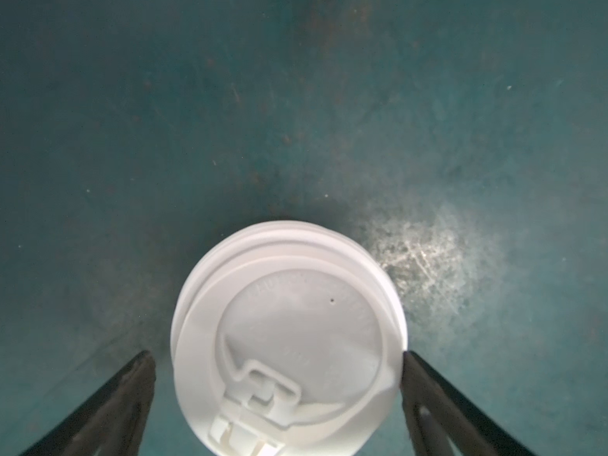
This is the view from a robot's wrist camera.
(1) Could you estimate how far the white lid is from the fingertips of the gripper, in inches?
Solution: Around 0.8 inches.
